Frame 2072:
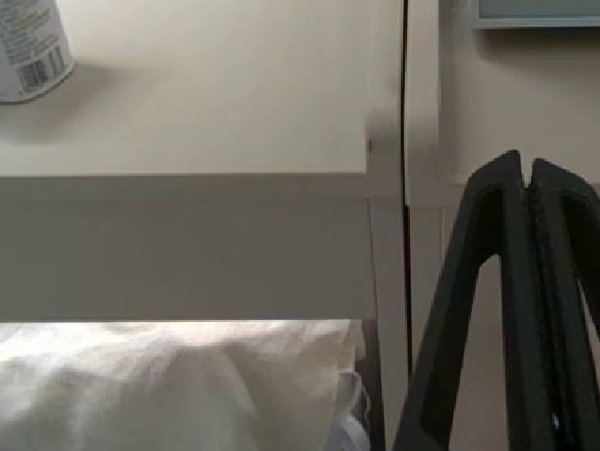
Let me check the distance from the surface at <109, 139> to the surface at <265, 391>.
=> 0.326 meters.
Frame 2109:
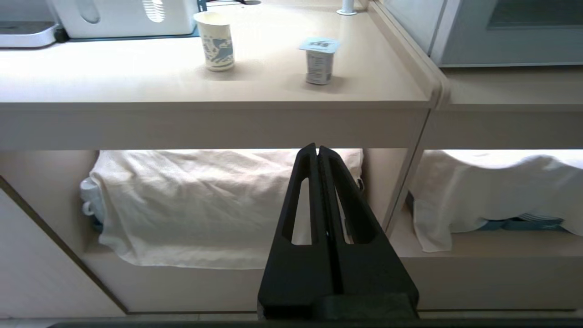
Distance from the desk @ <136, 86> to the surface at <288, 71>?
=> 0.266 meters.
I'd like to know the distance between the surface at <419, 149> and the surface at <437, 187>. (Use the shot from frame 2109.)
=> 0.321 meters.
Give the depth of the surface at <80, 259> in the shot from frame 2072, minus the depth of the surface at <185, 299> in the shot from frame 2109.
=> -0.565 meters.
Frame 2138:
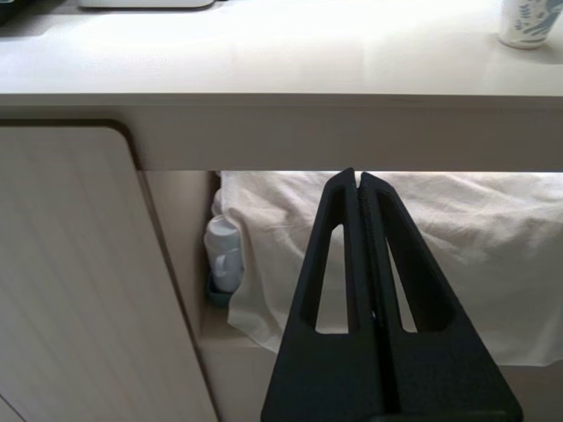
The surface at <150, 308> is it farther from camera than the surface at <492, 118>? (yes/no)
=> Yes.
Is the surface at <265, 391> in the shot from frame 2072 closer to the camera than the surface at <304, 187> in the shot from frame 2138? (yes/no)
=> Yes.
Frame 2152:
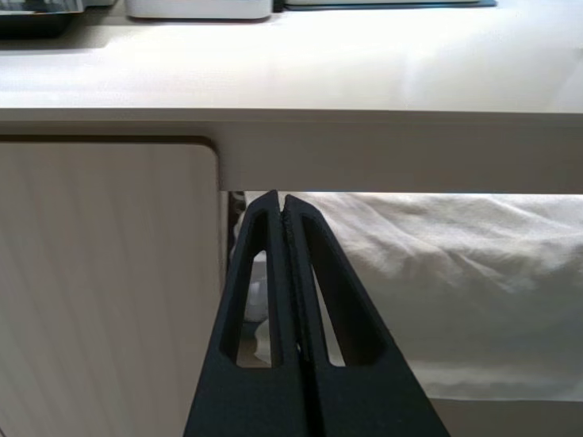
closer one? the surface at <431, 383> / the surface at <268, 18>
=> The surface at <268, 18>.
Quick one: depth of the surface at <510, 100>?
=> 0.538 meters.
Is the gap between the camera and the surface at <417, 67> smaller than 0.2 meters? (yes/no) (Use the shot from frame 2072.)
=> No.
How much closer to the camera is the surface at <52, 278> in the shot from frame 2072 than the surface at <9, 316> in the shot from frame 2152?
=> 0.218 meters.
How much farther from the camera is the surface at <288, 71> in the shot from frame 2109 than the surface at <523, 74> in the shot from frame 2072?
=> 0.124 meters.
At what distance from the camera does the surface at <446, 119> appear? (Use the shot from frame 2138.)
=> 0.490 meters.
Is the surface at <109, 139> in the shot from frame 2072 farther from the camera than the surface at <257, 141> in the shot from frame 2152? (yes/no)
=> No.
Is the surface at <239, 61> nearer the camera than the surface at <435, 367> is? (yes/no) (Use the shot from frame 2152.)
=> Yes.
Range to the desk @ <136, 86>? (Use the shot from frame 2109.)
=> 0.509 meters.
